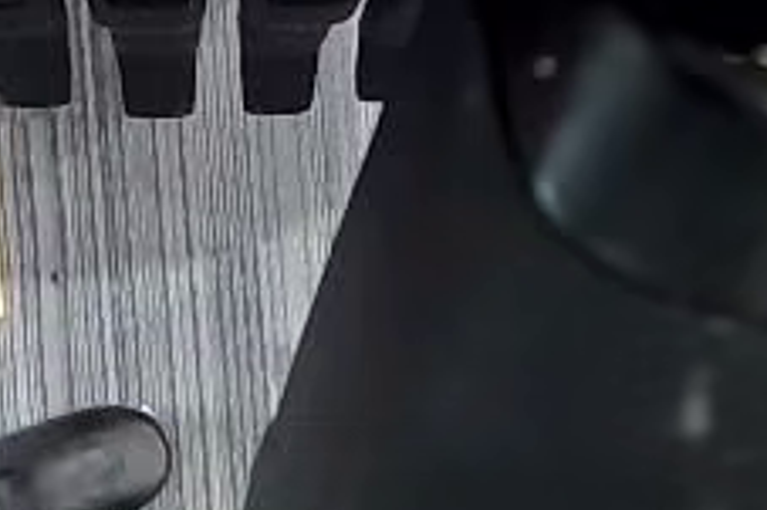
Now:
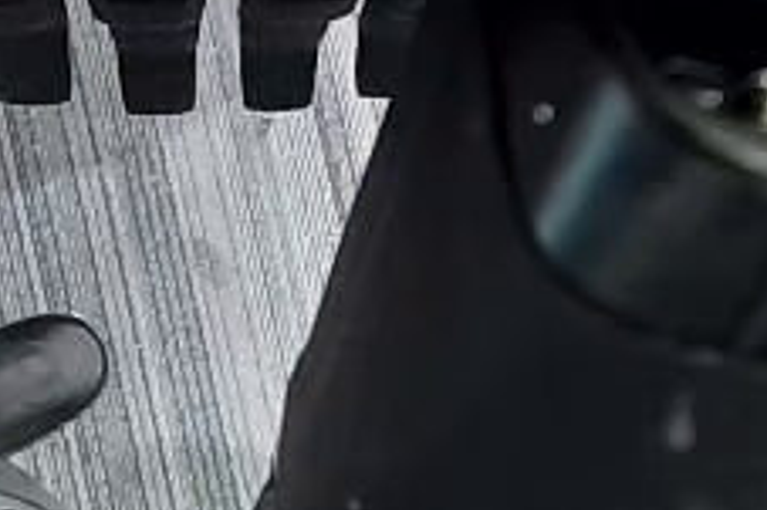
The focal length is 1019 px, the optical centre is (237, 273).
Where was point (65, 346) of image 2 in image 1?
[129, 441]
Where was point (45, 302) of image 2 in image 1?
[116, 393]
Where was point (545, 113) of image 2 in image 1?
on the gripper
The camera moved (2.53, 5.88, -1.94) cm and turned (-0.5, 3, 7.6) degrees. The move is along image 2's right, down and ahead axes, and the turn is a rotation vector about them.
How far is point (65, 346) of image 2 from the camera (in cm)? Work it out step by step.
In image 1: (129, 441)
Lens distortion: small
Without the rotation = (129, 441) rotated by (0.5, -3, -7.6) degrees = (98, 449)
Disparity in y = 449 - 346 = 103 px
Pixels from centre = 449 - 273 = 176 px
Depth = (focal length * move down - pixels from centre * move ahead) / disparity = (1019 * 5.88 - 176 * (-1.94)) / 103 = (5991.72 - (-341.44)) / 103 = 6333.16 / 103 = 61.5 cm
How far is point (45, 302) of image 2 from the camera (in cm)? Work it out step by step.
In image 1: (116, 393)
Lens distortion: small
Without the rotation = (116, 393) rotated by (0.5, -3, -7.6) degrees = (78, 403)
Disparity in y = 403 - 302 = 101 px
Pixels from centre = 403 - 273 = 130 px
Depth = (focal length * move down - pixels from centre * move ahead) / disparity = (1019 * 5.88 - 130 * (-1.94)) / 101 = (5991.72 - (-252.2)) / 101 = 6243.92 / 101 = 61.8 cm
